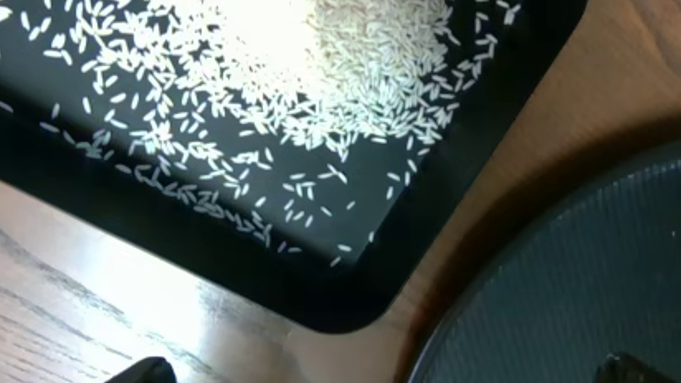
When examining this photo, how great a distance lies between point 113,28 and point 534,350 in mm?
256

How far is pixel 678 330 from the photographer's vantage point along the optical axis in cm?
28.8

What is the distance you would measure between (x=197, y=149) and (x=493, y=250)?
5.97 inches

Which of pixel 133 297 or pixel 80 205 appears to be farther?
pixel 133 297

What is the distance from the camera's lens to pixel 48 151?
23.3cm

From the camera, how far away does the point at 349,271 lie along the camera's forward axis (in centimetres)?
26.0

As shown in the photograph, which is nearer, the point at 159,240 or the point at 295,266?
the point at 159,240

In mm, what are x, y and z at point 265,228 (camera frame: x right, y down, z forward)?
(-34, 17, 254)

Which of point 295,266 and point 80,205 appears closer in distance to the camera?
point 80,205

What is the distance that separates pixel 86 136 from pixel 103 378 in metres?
0.120

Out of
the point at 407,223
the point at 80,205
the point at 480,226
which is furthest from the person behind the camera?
the point at 480,226

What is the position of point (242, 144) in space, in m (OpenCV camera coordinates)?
(-0.043, -0.021, 0.242)

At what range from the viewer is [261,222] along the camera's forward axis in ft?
0.829

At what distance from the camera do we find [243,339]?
27.1cm

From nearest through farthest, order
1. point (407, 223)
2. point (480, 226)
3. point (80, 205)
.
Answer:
point (80, 205), point (407, 223), point (480, 226)

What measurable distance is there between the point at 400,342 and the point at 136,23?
0.638 ft

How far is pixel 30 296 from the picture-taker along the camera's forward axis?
10.05 inches

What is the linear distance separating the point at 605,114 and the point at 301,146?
0.150 meters

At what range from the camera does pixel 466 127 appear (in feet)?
0.794

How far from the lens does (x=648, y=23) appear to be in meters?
0.246

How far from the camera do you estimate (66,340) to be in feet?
0.862

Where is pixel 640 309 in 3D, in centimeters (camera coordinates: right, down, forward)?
(16.6, 6.5, 28.2)

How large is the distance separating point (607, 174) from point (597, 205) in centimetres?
1.7
